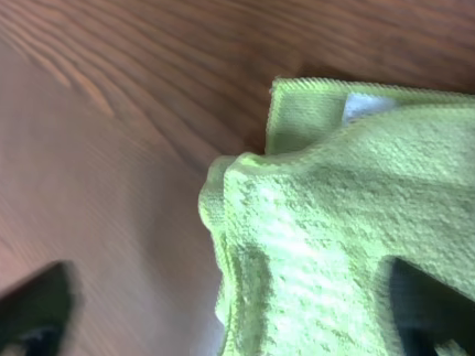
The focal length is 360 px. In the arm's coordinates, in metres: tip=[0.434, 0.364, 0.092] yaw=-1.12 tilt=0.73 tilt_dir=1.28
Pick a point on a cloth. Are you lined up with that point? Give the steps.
Cloth: pixel (434, 184)
Where the gripper would land if lowered vertically: (299, 249)
Error right in the picture ≈ 0.046 m
Error up in the picture ≈ 0.027 m
Picture right, in the arm's axes = (cos(yaw), sin(yaw)) = (cos(-1.12), sin(-1.12)) = (0.436, -0.900)
Picture up, in the arm's axes = (-sin(yaw), cos(yaw)) = (0.900, 0.436)
Move = error right × picture right + error up × picture up = 0.046 × (0.436, -0.900) + 0.027 × (0.900, 0.436) = (0.044, -0.030) m
New position = tip + move = (0.434, 0.364) + (0.044, -0.030) = (0.478, 0.334) m
Length of the move = √(0.044² + (-0.030)²) = 0.053 m
Lined up (within 0.02 m)? 0.053 ≥ 0.02, so no
